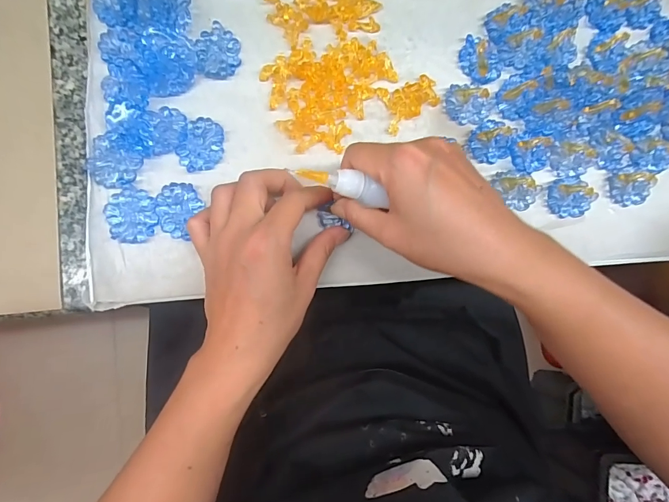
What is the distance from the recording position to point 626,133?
0.287m

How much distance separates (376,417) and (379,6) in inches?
12.11

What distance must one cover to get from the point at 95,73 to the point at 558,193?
336 millimetres

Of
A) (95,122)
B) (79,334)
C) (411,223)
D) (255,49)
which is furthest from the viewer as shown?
(79,334)

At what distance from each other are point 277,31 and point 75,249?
20.4cm

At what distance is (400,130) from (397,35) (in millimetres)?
73

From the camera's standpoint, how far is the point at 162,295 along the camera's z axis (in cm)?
24.7

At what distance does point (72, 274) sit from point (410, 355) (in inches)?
11.38

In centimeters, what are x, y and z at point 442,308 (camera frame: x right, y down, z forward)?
(11.3, 6.0, 39.0)

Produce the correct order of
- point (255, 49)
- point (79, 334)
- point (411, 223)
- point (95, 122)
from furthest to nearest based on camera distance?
point (79, 334)
point (255, 49)
point (95, 122)
point (411, 223)

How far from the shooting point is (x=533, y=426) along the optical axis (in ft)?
1.111

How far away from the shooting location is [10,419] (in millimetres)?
915

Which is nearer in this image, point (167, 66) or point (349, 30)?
point (167, 66)

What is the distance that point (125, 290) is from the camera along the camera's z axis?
0.241 m

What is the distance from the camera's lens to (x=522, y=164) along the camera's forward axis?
0.279 m

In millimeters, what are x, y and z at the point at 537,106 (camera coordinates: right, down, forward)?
(150, -107, 276)

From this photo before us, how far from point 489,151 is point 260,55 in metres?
0.182

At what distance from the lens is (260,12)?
10.64 inches

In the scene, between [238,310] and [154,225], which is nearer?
[238,310]

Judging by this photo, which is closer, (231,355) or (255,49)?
(231,355)

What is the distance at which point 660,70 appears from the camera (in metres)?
0.298

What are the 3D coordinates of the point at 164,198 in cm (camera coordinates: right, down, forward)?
(-11.3, -3.5, 24.8)

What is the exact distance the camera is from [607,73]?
0.938 feet
